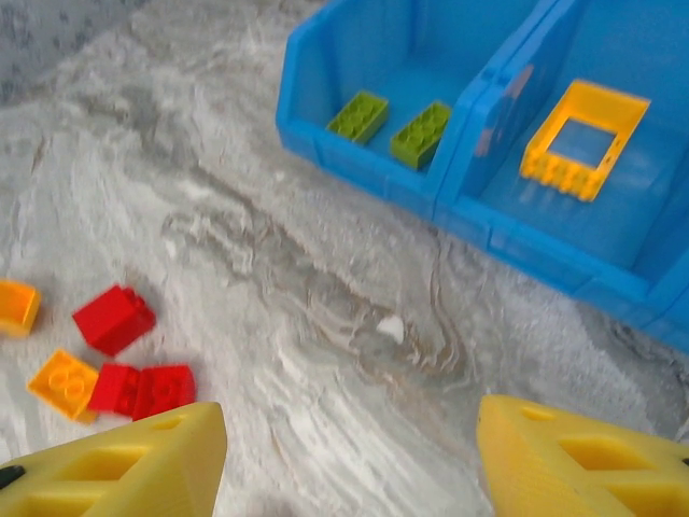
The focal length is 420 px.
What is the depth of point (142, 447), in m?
0.070
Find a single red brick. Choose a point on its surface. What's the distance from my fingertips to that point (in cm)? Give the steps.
Where the fingertips would meet: at (350, 418), depth: about 9.3 cm
Single red brick: at (113, 317), depth: about 29.7 cm
Ahead = object depth - fingertip depth = 29.7 - 9.3 = 20.4 cm
Right of the fingertips: about -16.6 cm
Down from the fingertips: about 0.6 cm
Total distance = sqrt(ahead^2 + right^2 + down^2) = sqrt(20.4^2 + (-16.6)^2 + 0.6^2) = 26.3 cm
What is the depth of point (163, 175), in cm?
40.5
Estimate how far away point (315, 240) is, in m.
0.352
